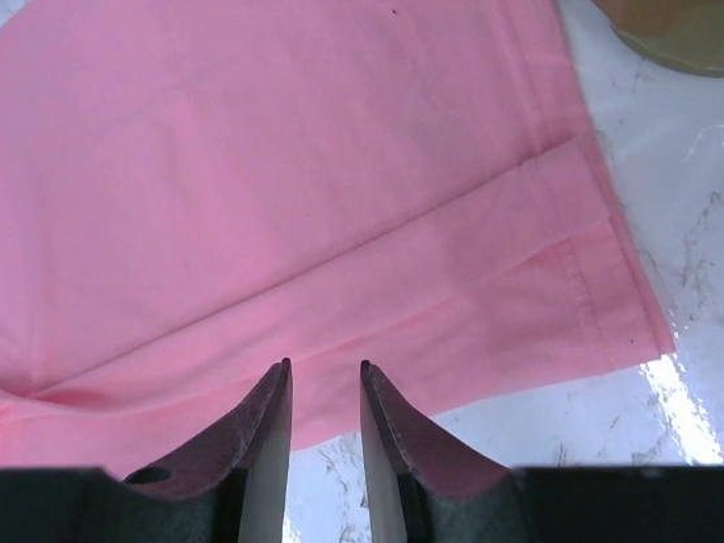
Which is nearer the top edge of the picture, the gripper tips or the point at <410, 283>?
The point at <410, 283> is closer to the top edge than the gripper tips.
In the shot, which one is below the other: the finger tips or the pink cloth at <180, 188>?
In the shot, the finger tips are below the pink cloth at <180, 188>.
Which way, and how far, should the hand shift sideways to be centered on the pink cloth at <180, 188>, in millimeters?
82 millimeters to the left, approximately.
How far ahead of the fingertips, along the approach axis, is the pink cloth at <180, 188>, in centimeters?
About 15.9 centimeters, forward only.
